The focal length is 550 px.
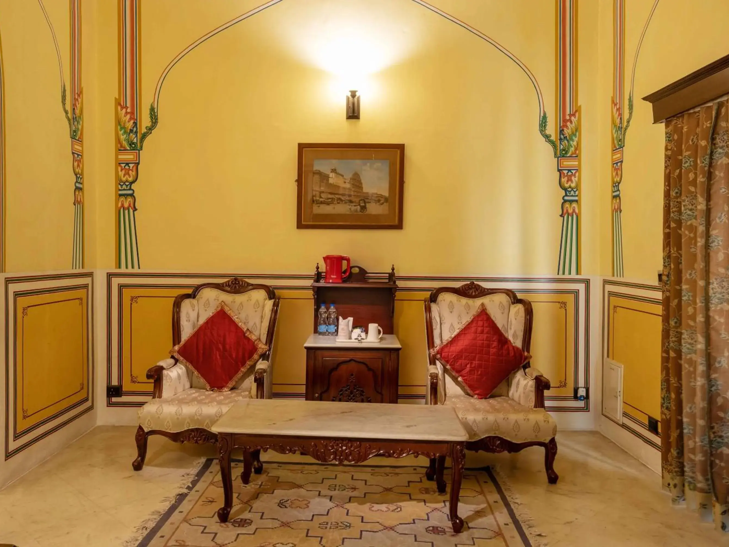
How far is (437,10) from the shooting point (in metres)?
4.70

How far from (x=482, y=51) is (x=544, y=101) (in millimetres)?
678

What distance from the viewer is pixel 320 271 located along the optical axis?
4.66 m

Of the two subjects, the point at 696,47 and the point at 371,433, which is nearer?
the point at 371,433

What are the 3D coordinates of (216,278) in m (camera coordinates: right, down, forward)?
(-1.28, 0.04, 4.69)

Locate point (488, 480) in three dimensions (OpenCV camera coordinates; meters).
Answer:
(0.82, 1.37, 3.65)

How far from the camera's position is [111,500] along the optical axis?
3.23m

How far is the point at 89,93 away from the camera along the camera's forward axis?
4529mm

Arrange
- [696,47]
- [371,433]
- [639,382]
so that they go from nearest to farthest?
[371,433] < [696,47] < [639,382]

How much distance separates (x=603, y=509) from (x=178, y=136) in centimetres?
419

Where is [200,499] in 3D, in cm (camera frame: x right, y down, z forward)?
(-99, 135, 326)

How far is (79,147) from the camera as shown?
4.37 meters

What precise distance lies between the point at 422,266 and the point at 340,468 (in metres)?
1.81

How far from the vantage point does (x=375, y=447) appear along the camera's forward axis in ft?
9.23

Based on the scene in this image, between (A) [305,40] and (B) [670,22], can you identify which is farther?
(A) [305,40]

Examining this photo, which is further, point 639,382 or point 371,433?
point 639,382

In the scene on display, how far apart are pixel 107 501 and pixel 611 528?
2.89m

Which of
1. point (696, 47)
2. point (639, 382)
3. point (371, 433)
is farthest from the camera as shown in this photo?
point (639, 382)

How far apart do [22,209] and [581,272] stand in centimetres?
432

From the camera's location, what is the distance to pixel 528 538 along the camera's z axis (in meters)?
2.88

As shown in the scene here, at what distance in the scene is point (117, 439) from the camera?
4299 mm

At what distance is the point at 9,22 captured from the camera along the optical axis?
11.4ft

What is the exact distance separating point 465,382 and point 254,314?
1705 mm
